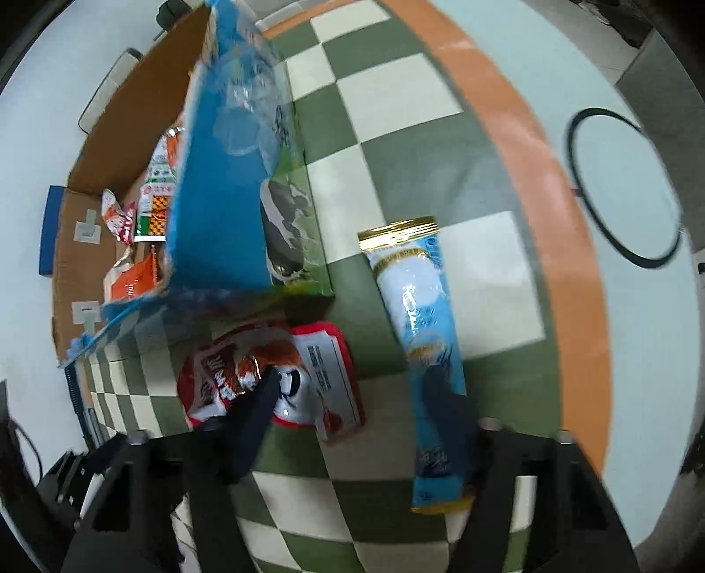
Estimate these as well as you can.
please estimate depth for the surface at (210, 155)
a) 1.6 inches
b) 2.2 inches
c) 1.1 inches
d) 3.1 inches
d
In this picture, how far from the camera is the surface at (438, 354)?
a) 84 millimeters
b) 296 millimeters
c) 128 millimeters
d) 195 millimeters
c
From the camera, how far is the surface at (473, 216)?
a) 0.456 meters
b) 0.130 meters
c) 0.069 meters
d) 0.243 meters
b
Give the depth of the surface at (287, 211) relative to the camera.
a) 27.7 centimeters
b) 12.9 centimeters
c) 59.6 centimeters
b
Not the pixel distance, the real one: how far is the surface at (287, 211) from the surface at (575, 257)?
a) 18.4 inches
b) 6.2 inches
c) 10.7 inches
b
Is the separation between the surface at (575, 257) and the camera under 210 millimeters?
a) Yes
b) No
a
